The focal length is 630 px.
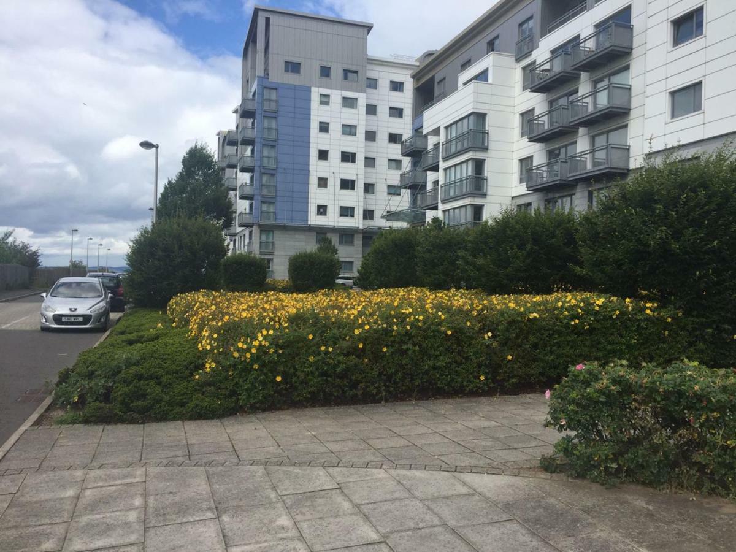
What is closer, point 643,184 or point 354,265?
point 643,184

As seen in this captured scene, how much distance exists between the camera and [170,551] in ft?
11.7

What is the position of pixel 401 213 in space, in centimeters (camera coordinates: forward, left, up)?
(4556, -243, 458)

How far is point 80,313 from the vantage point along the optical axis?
1711cm

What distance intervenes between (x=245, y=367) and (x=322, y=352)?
0.92m

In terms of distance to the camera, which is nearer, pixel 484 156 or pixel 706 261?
pixel 706 261

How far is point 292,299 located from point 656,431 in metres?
8.25

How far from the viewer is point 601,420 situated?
15.1 feet

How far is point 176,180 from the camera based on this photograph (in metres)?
52.3

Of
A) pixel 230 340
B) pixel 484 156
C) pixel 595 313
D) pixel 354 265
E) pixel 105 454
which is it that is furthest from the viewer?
pixel 354 265

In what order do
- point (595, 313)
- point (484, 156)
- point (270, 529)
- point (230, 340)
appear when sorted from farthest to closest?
point (484, 156) > point (595, 313) > point (230, 340) > point (270, 529)

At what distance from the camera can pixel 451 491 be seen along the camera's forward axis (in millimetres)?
4492

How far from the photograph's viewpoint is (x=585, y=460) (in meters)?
4.63

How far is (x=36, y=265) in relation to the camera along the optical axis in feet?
192

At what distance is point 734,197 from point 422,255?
39.3ft

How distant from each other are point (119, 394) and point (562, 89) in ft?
94.3

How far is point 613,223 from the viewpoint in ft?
33.9

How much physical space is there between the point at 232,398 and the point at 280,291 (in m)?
16.7

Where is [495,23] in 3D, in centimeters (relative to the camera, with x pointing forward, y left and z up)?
(3684, -749, 1486)

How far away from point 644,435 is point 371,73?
5810 cm

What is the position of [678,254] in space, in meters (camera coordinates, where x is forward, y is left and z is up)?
(9.35, -4.64, 0.32)

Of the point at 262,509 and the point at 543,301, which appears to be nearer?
the point at 262,509

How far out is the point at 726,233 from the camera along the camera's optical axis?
920cm
